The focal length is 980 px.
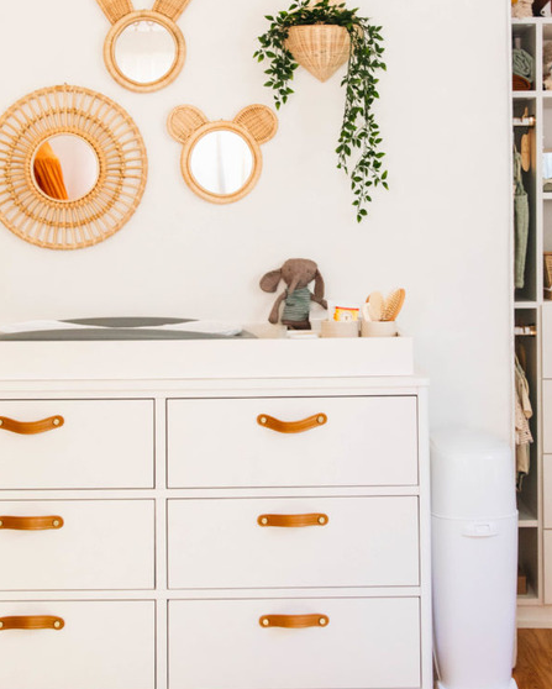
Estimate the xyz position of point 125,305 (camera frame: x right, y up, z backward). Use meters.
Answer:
(-0.44, 0.11, -2.89)

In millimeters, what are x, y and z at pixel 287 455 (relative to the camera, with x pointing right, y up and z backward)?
(27, -258, -2289)

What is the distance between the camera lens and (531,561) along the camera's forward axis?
3.35 meters

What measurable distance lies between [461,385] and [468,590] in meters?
0.67

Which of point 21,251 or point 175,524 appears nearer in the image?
point 175,524

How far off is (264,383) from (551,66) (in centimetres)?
170

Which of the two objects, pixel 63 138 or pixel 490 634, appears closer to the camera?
pixel 490 634

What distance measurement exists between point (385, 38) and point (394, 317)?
881 mm

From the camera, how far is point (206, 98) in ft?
9.33

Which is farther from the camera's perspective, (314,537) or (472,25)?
(472,25)

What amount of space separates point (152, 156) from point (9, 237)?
48 cm

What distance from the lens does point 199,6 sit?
2832mm

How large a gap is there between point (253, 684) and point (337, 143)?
1.49m

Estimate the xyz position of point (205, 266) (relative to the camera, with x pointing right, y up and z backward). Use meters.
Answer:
(-0.20, 0.23, -2.87)

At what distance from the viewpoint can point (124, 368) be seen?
2.36 metres

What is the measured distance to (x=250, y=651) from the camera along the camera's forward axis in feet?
7.59

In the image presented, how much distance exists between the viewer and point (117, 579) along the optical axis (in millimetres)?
2330

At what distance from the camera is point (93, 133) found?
9.41ft

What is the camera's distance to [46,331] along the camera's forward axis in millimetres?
2470

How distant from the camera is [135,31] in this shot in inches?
111

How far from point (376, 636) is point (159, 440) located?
0.68m
